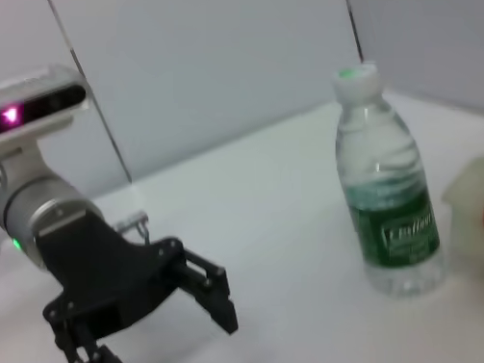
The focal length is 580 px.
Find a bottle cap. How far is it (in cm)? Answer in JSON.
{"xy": [358, 83], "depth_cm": 38.8}
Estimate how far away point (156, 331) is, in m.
0.50
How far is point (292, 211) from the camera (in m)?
0.62
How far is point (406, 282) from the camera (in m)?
0.43
